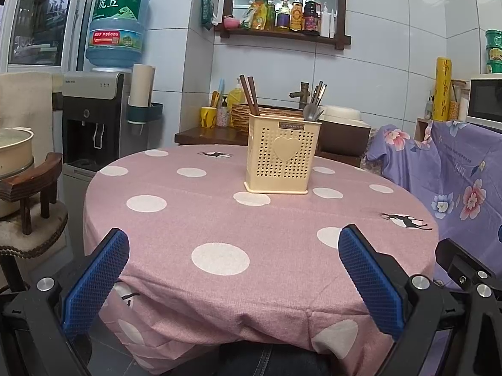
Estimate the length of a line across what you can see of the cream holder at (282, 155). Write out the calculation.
Real size ≈ 13.9 cm
Edges: (247, 153), (313, 158)
Size in pixels = √((313 - 247)² + (158 - 153)²) = 66 px
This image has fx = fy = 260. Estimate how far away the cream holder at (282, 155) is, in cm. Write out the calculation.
Distance = focal length × real size / size in pixels = 260 × 13.9 / 66 = 54.8 cm
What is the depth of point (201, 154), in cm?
79.1
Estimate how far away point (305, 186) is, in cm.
54.5
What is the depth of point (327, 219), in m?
0.430
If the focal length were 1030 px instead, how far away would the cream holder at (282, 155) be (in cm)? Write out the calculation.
Distance = focal length × real size / size in pixels = 1030 × 13.9 / 66 = 216.9 cm
